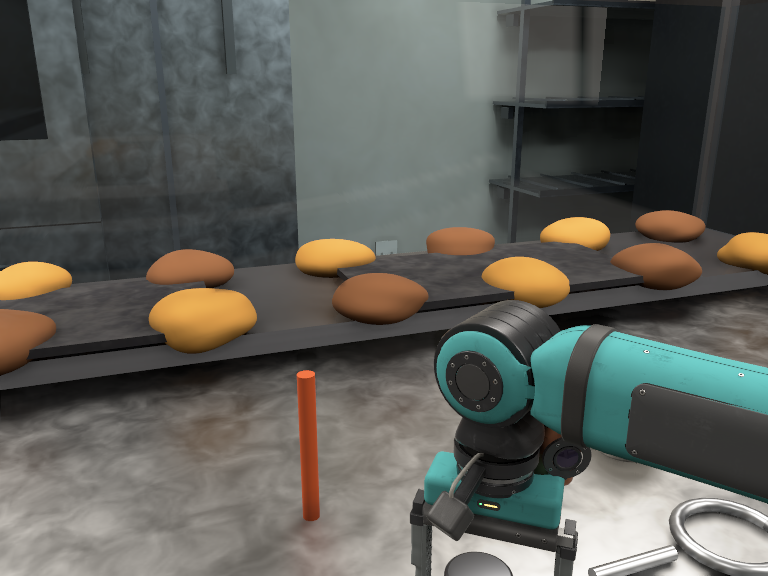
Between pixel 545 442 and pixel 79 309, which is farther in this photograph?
pixel 79 309

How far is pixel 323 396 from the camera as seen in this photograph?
1052mm

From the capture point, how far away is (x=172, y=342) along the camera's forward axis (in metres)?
1.058

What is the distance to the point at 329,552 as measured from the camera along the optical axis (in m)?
0.706

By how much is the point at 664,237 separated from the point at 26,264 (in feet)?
5.003

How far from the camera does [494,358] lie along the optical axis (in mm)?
475

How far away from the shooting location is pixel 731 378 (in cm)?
40.6

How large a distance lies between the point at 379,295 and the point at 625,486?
0.519 m

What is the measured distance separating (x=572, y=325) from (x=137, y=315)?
840mm

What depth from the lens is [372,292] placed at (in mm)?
1170

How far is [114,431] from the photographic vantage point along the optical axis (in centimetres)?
94.8

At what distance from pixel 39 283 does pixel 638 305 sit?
1243mm

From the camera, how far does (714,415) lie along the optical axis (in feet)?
1.312

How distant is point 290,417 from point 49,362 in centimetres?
39.3

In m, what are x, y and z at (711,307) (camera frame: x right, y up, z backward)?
(0.724, -0.043, -1.458)

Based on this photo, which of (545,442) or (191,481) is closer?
(545,442)

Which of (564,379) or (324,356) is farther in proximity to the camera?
(324,356)

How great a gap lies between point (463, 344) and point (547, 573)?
0.332 m

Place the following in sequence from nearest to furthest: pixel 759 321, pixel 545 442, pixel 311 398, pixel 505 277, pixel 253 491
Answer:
pixel 545 442
pixel 311 398
pixel 253 491
pixel 505 277
pixel 759 321

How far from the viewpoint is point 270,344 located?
3.771 feet

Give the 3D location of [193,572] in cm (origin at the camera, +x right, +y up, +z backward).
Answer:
(-19.6, -29.2, -67.8)

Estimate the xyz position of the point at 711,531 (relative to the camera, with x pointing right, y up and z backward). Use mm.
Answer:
(367, -273, -739)

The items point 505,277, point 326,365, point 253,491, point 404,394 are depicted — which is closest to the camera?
point 253,491
